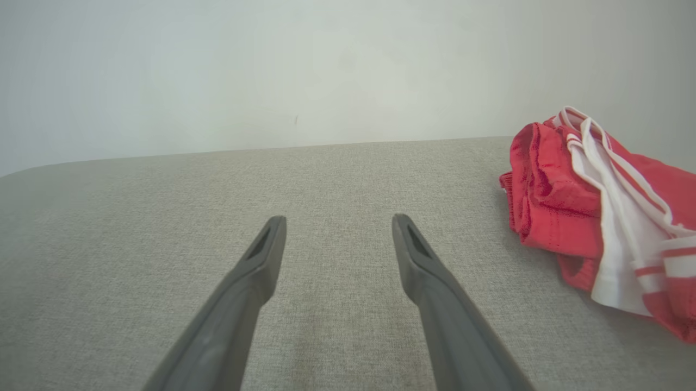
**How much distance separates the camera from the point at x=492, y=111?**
0.507 meters

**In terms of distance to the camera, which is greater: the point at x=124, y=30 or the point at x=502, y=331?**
the point at x=124, y=30

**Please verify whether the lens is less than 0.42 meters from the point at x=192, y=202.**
yes

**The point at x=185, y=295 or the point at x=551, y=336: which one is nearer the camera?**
the point at x=551, y=336

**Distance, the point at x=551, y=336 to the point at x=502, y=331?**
0.027 meters

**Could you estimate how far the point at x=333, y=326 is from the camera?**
0.163 meters

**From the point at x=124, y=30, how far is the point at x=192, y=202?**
0.448 meters

